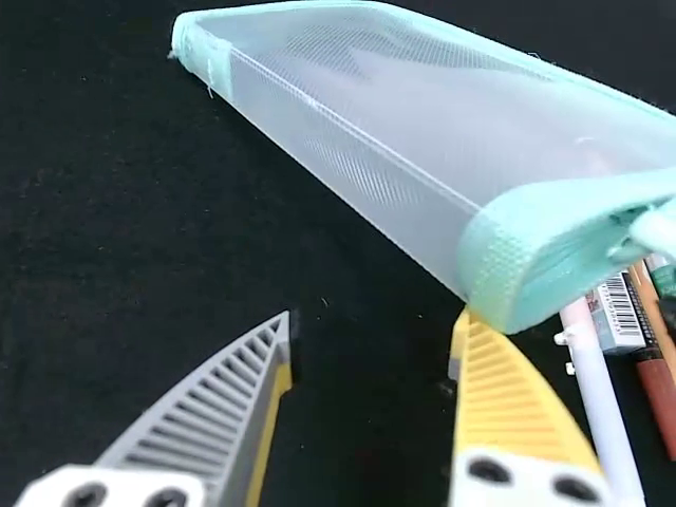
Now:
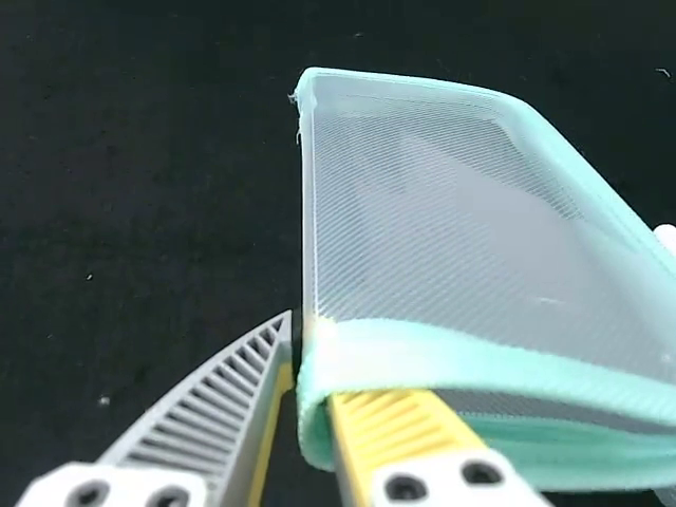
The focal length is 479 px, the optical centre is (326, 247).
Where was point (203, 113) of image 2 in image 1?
[39, 98]
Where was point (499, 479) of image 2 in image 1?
on the gripper
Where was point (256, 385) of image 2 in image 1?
on the gripper
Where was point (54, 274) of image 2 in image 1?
out of view
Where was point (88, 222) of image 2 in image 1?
out of view
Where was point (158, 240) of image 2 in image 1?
out of view
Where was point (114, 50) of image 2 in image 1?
out of view
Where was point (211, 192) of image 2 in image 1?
[48, 189]
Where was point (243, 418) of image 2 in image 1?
on the gripper
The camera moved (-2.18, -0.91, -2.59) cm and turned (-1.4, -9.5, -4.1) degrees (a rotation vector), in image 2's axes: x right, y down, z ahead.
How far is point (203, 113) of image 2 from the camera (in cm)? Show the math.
Same point in image 1: (39, 98)
Lens distortion: small
Without the rotation = (39, 98) rotated by (1.4, 9.5, 4.1) degrees = (147, 81)
Parallax in x = 147 - 203 = -56 px
Pixels from centre = 147 - 326 = -179 px
Depth = (focal length * move right - pixels from centre * move ahead) / parallax = (479 * (-2.18) - (-179) * (-2.59)) / (-56) = (-1044.22 - 463.61) / (-56) = -1507.83 / (-56) = 26.9 cm
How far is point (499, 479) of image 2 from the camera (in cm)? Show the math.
Same point in image 1: it moves with the camera, so can't triangulate
Depth by eye ~ 7.1 cm
